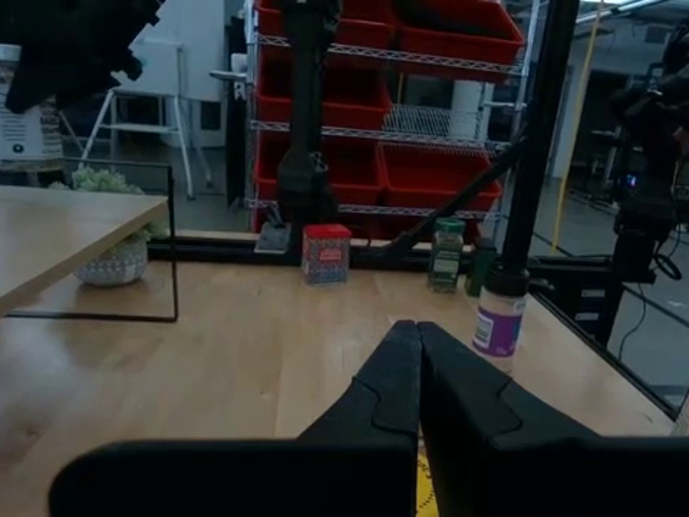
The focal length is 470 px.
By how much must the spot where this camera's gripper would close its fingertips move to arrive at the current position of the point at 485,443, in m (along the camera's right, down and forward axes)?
(0.000, 0.004, -0.050)

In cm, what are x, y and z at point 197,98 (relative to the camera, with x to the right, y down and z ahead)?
(-141.4, -154.7, 460.7)

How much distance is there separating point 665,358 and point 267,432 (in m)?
2.42

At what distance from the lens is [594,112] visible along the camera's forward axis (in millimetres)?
4569

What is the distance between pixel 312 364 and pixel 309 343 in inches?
1.68

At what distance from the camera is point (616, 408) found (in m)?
0.44

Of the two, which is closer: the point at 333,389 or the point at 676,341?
the point at 333,389

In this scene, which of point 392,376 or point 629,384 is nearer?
point 392,376

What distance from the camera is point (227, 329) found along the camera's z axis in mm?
550

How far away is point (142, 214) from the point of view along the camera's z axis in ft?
1.46

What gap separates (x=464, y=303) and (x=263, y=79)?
5.410 feet

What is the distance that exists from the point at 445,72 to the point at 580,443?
6.917 ft

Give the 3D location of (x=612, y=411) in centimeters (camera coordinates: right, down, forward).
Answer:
(26.1, 14.9, 43.1)

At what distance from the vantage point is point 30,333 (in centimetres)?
51.6

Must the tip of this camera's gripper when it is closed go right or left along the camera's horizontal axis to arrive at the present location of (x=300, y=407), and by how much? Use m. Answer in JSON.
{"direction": "left", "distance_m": 0.056}

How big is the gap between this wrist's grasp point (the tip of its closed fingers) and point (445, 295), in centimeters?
59.6

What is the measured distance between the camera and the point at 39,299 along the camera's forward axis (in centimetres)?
59.7

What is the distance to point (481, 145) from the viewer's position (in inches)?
84.60

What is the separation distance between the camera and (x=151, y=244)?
750 millimetres

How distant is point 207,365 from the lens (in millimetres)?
474

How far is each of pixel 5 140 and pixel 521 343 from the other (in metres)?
0.57

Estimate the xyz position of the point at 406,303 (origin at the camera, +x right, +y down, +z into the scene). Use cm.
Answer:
(8.9, 6.4, 65.0)

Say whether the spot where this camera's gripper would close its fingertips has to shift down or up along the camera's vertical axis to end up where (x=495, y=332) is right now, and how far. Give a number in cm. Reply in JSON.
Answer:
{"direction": "down", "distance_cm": 5.7}

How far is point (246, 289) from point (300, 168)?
0.20 metres

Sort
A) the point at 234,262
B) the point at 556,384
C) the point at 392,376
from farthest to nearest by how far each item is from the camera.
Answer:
the point at 234,262, the point at 556,384, the point at 392,376

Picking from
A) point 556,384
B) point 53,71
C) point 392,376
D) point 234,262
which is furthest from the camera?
point 234,262
